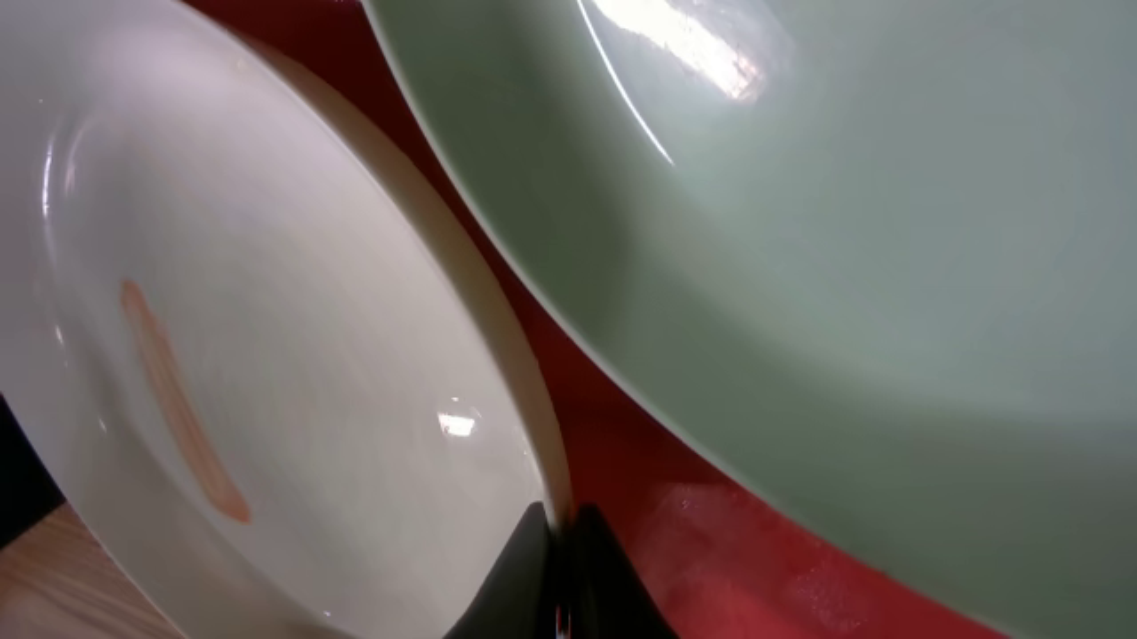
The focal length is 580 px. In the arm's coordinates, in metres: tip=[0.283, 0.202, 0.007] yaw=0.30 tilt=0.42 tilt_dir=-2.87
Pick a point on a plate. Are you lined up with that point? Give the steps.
Plate: pixel (800, 194)
Spot straight below the gripper: (603, 463)
Error right in the image ≈ 0.027 m
Error up in the image ≈ 0.054 m
Image right, in the arm's axes = (cos(yaw), sin(yaw)) = (cos(0.30), sin(0.30)) = (0.955, 0.296)
Image up, in the arm's axes = (-sin(yaw), cos(yaw)) = (-0.296, 0.955)
Move = error right * image right + error up * image up = 0.027 * (0.955, 0.296) + 0.054 * (-0.296, 0.955) = (0.010, 0.060) m
Target = tip + move = (0.283, 0.202) + (0.010, 0.060) = (0.293, 0.262) m
Distance to move = sqrt(0.010^2 + 0.060^2) = 0.061 m
Lined up (within 0.02 m)? 0.061 >= 0.02, so no
